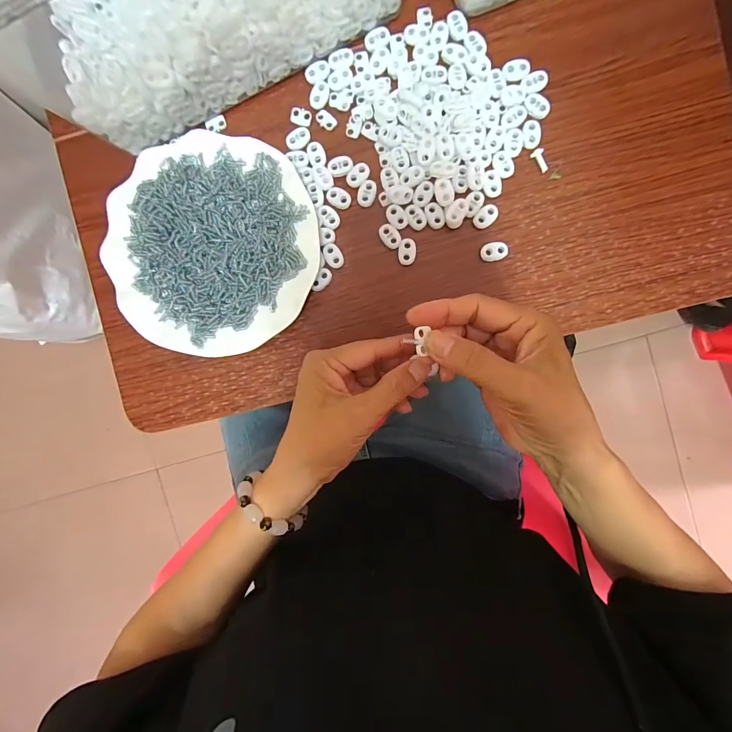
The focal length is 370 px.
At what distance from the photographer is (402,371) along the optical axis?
249mm

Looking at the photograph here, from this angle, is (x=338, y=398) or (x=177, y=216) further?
(x=177, y=216)

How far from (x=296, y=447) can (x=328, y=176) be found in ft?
0.773

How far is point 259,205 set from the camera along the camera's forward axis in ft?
1.025

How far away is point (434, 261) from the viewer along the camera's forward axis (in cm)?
32.4

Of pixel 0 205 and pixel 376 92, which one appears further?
pixel 0 205

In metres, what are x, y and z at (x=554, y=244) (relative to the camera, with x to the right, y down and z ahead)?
(0.165, -0.106, 0.319)

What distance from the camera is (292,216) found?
314 mm

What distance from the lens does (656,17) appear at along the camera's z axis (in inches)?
11.82

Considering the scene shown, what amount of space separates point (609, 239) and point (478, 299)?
17.7cm

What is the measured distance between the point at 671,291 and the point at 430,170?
235mm

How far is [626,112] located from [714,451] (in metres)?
0.852

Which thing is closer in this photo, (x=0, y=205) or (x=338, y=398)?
(x=338, y=398)

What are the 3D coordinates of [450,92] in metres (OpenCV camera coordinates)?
(0.072, -0.232, 0.309)

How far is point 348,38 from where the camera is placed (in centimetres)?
31.4

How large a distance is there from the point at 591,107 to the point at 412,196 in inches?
6.69

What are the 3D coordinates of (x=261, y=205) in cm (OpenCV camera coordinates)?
(-8.9, -13.7, 31.2)

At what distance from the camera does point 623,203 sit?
31.5 cm

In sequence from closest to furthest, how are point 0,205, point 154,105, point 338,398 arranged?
point 338,398 < point 154,105 < point 0,205

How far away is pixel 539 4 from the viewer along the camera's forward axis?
30.6 cm

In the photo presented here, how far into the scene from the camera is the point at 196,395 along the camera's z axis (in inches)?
13.52

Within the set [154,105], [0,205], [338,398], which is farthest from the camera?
[0,205]

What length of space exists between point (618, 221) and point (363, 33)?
0.899 ft
